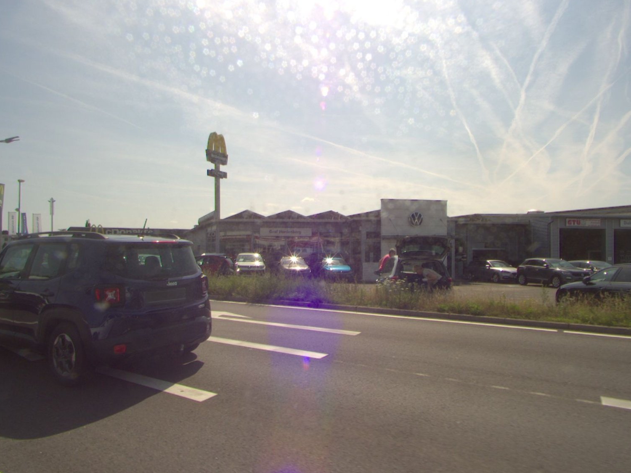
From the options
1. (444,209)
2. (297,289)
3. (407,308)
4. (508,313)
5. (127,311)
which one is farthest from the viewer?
(444,209)

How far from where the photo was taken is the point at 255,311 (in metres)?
9.27

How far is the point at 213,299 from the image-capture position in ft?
16.9

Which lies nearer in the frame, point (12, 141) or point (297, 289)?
point (297, 289)

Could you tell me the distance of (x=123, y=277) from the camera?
421 cm

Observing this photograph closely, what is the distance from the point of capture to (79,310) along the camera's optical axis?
4128mm

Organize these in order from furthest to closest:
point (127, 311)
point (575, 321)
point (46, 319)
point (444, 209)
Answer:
point (444, 209)
point (575, 321)
point (46, 319)
point (127, 311)

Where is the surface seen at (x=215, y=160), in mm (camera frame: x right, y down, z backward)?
(-10570, -7724, -43608)

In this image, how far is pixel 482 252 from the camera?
3626 centimetres

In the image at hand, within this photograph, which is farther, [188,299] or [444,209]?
[444,209]

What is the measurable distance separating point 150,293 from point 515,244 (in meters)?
32.3

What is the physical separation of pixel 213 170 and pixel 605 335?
4044 centimetres

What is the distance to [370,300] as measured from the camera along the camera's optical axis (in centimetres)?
954

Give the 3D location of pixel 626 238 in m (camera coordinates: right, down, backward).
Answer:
(25.04, 0.15, -33.66)

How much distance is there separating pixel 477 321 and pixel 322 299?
3.52 metres

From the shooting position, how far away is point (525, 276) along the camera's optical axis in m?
24.0

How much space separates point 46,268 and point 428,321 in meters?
6.35

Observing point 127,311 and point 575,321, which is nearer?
point 127,311

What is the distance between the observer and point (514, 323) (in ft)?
24.8

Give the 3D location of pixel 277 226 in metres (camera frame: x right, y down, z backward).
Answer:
(-2.67, -0.66, -28.59)

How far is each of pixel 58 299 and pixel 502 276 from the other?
2582 cm

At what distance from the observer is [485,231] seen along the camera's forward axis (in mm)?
31308

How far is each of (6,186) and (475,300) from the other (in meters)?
55.3
